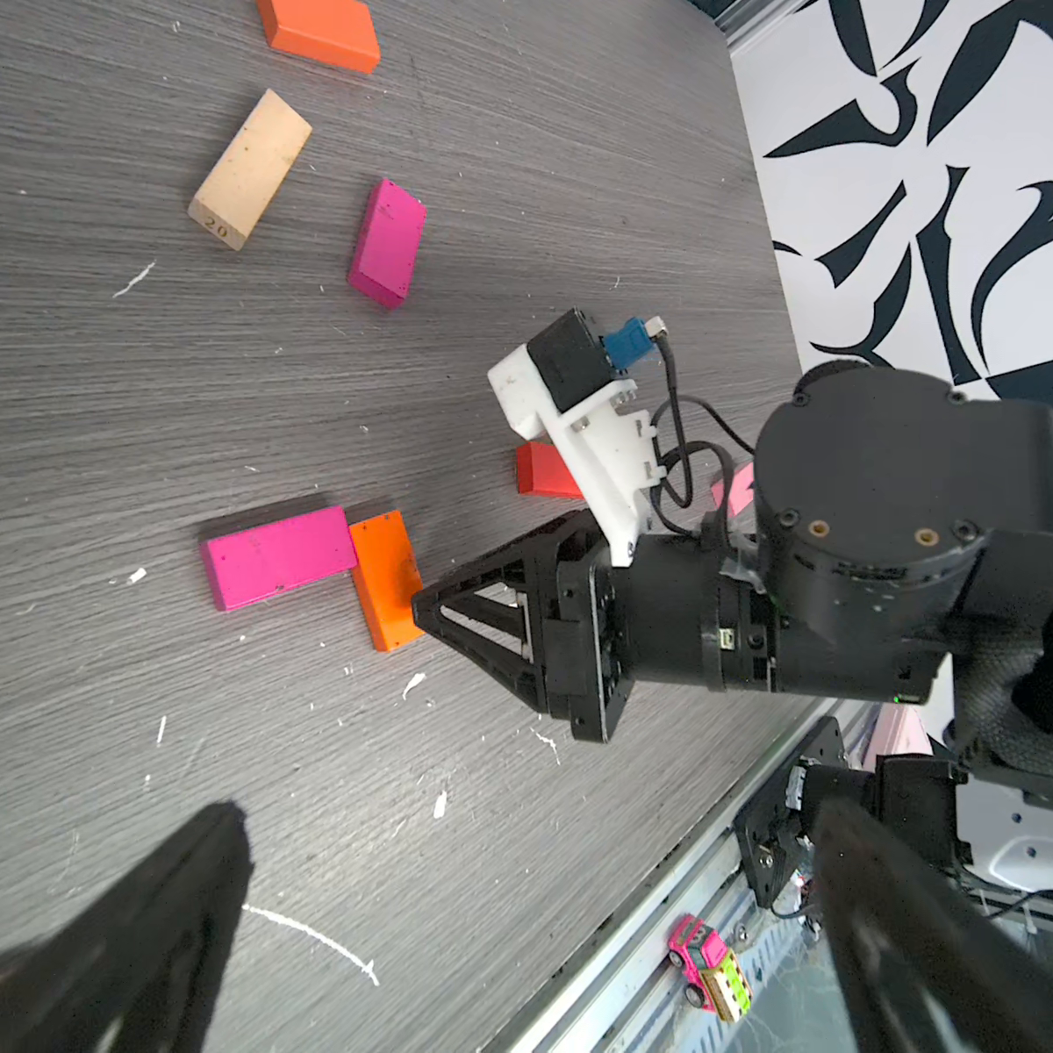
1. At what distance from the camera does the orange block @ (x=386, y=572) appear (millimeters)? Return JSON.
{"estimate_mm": 286}
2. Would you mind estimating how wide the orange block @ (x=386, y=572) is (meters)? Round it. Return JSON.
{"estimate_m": 0.03}
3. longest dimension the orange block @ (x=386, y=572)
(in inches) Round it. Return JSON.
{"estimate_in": 2}
